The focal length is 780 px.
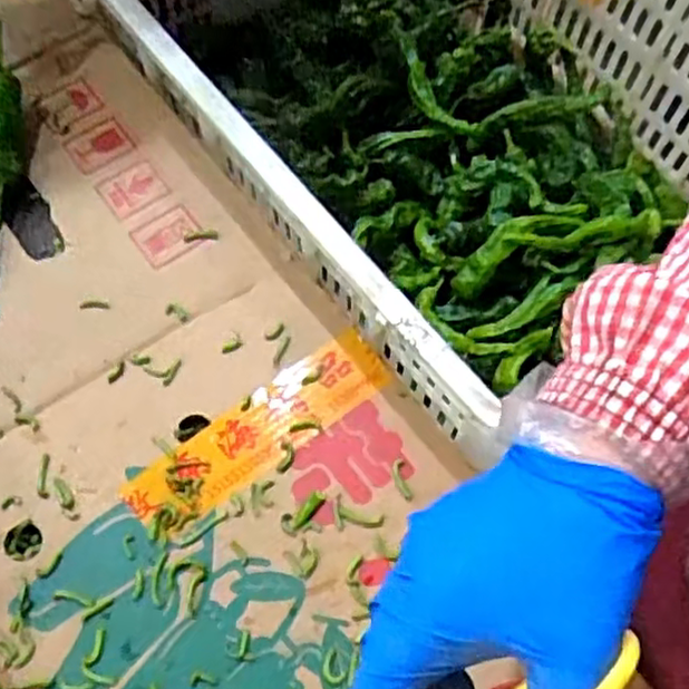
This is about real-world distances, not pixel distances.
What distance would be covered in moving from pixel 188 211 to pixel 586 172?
37.4 centimetres

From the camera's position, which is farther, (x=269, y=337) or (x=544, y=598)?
(x=269, y=337)

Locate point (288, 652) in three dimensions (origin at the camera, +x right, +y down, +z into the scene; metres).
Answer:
(-0.034, 0.185, 0.452)

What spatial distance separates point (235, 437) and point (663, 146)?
50.6 centimetres

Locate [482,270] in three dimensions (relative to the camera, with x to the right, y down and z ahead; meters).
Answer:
(0.115, -0.061, 0.671)

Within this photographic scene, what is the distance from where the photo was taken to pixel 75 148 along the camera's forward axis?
60.9 cm

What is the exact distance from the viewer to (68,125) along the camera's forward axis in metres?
0.617

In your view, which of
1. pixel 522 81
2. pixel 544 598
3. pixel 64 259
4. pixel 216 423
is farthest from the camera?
pixel 522 81

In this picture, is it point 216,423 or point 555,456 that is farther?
point 216,423

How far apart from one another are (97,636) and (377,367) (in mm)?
254

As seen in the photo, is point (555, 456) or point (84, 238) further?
point (84, 238)

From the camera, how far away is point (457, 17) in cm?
79.8

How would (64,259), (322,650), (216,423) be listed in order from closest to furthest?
(322,650) < (216,423) < (64,259)

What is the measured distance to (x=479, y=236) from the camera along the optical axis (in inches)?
27.50

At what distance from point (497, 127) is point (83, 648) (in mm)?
583

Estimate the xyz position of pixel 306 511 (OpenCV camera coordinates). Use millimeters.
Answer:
(-25, 107, 490)

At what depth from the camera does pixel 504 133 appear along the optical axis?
0.766m

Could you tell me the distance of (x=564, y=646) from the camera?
0.850 feet

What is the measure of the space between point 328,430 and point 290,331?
3.07 inches

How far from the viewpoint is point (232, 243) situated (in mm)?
575

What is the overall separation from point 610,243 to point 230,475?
0.373m

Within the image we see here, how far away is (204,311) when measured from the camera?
557 mm

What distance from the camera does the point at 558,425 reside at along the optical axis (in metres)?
0.280
